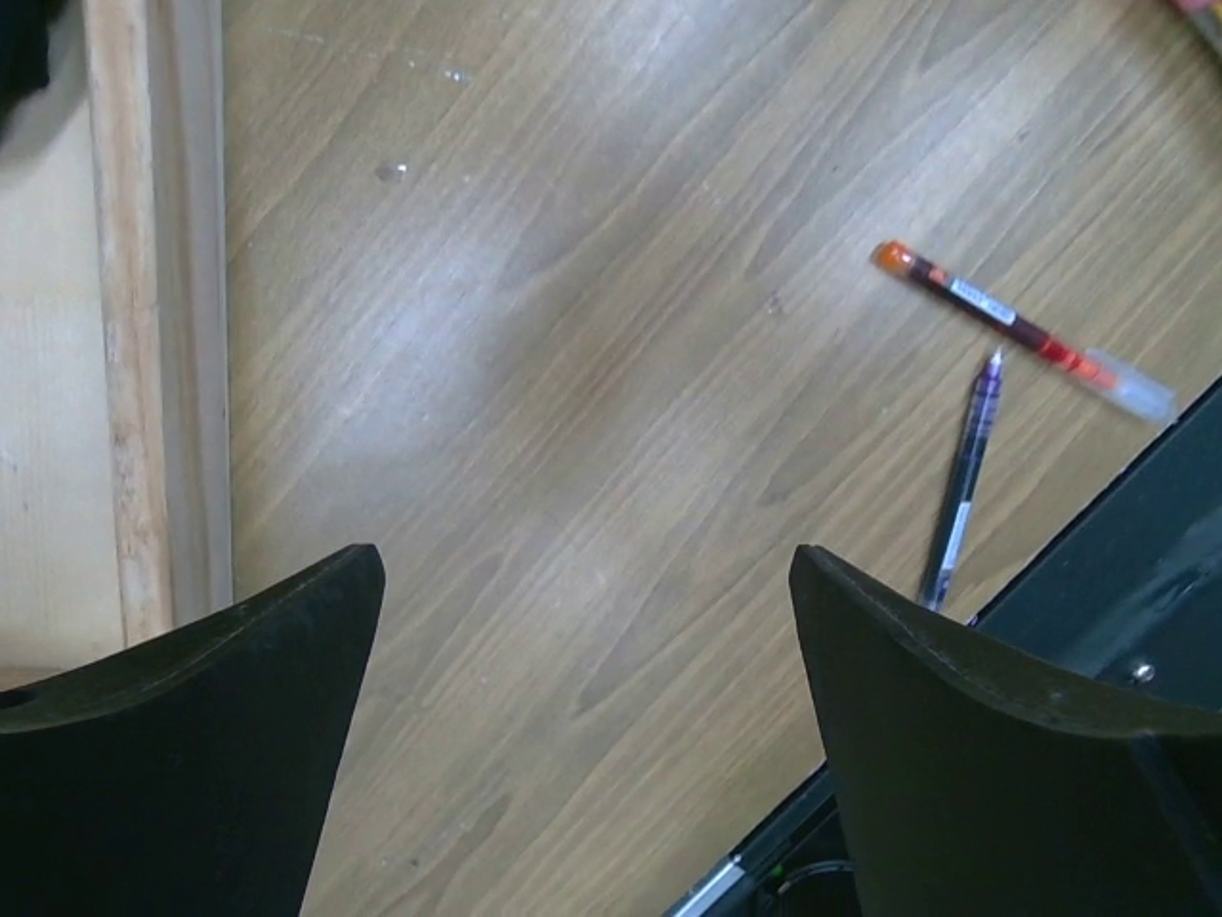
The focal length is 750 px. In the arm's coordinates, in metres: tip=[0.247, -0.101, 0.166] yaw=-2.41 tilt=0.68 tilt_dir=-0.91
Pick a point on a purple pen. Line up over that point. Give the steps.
Purple pen: at (959, 480)
Going straight down, the gripper lands at: (577, 439)
Error right in the picture ~ 0.158 m
Error up in the picture ~ -0.018 m
Picture right, in the arm's axes = (cos(yaw), sin(yaw)) = (cos(-2.41), sin(-2.41)) = (-0.744, -0.668)
Picture up, in the arm's axes = (-sin(yaw), cos(yaw)) = (0.668, -0.744)
Move = error right * picture right + error up * picture up = 0.158 * (-0.744, -0.668) + (-0.018) * (0.668, -0.744) = (-0.130, -0.092) m
Goal = tip + move = (0.247, -0.101) + (-0.130, -0.092) = (0.117, -0.193) m
Distance to move = sqrt((-0.130)**2 + (-0.092)**2) = 0.159 m
Lined up before the move (within 0.02 m)? 0.159 >= 0.02, so no
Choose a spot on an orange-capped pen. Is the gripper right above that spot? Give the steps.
Orange-capped pen: at (1022, 339)
Going straight down, the gripper lands at: (577, 439)
Error right in the picture ~ 0.178 m
Error up in the picture ~ 0.039 m
Picture right, in the arm's axes = (cos(yaw), sin(yaw)) = (cos(-2.41), sin(-2.41)) = (-0.744, -0.668)
Picture up, in the arm's axes = (-sin(yaw), cos(yaw)) = (0.668, -0.744)
Move = error right * picture right + error up * picture up = 0.178 * (-0.744, -0.668) + 0.039 * (0.668, -0.744) = (-0.106, -0.148) m
Goal = tip + move = (0.247, -0.101) + (-0.106, -0.148) = (0.141, -0.249) m
Distance to move = sqrt((-0.106)**2 + (-0.148)**2) = 0.182 m
Lined up (within 0.02 m)? 0.182 >= 0.02, so no
